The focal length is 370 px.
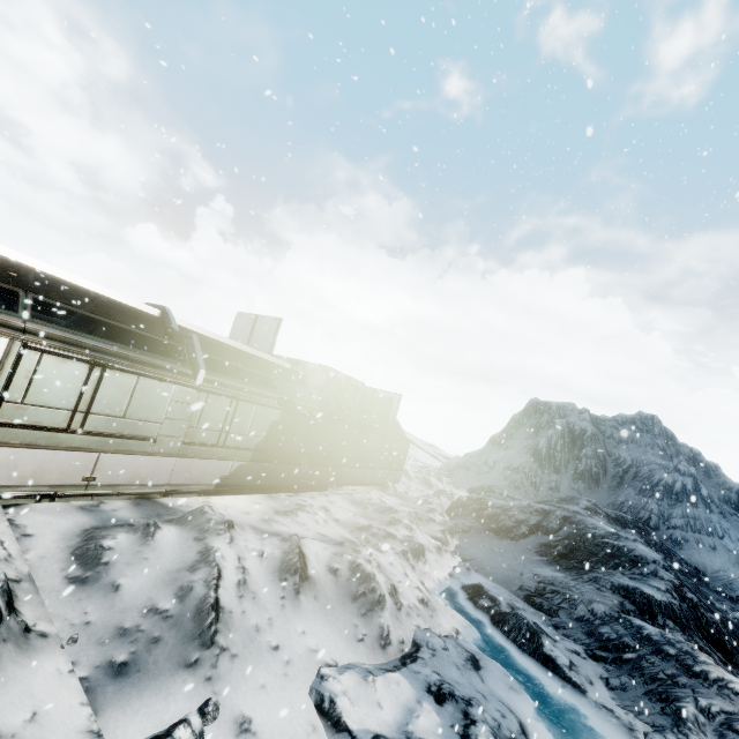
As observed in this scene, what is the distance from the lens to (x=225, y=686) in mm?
5055

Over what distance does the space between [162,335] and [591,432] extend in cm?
3446

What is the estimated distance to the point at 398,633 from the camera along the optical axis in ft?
25.0

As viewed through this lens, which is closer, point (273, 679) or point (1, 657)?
point (1, 657)

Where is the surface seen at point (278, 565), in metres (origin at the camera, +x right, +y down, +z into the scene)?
(-1.87, 4.03, 7.61)

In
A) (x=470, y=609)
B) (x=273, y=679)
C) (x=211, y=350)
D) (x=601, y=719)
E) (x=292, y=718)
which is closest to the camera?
(x=292, y=718)

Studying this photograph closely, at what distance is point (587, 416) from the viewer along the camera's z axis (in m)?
34.1

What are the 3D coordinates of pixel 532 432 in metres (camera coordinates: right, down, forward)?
(15.99, 6.16, 36.16)

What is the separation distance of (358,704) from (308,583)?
8.03 ft

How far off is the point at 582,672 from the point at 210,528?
903 cm

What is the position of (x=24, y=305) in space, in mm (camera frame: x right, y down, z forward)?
(-6646, -1236, 7125)

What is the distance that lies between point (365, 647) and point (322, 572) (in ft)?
5.74

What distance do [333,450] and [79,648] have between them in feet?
34.7

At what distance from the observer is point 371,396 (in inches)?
832

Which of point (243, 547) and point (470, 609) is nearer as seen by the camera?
point (243, 547)

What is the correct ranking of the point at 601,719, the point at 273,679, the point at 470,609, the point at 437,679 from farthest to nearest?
the point at 470,609
the point at 601,719
the point at 437,679
the point at 273,679

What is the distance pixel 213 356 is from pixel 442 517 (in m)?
12.7

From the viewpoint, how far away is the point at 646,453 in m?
31.9

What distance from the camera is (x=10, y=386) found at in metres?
6.48

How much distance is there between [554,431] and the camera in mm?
33250

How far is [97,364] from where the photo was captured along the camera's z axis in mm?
7535

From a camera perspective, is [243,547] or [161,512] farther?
[161,512]

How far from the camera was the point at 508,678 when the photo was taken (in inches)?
297
